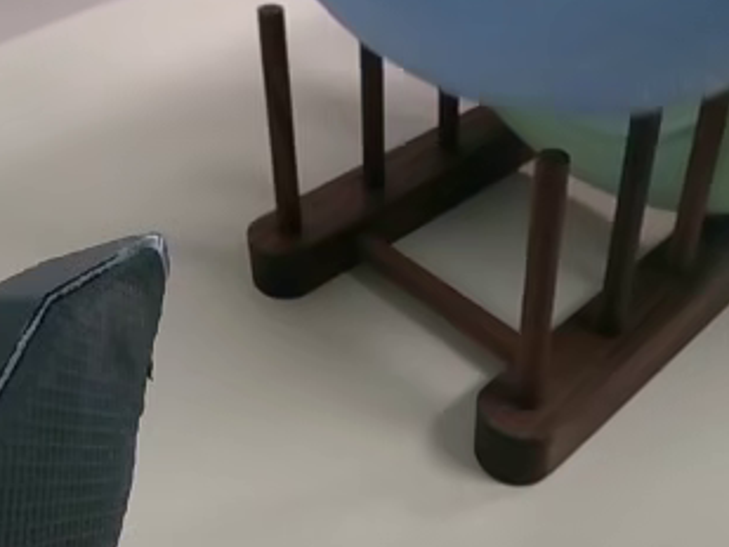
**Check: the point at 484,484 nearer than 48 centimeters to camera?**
Yes

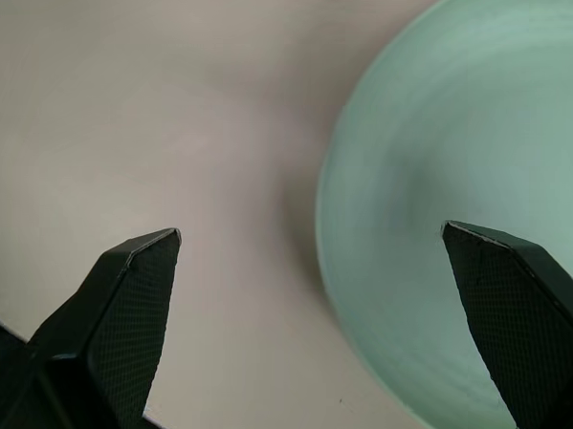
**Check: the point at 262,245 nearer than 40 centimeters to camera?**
Yes

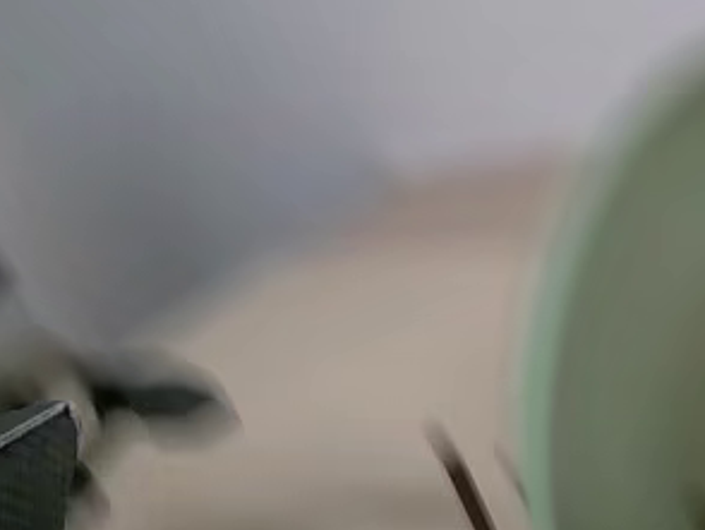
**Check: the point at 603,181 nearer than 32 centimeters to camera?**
Yes

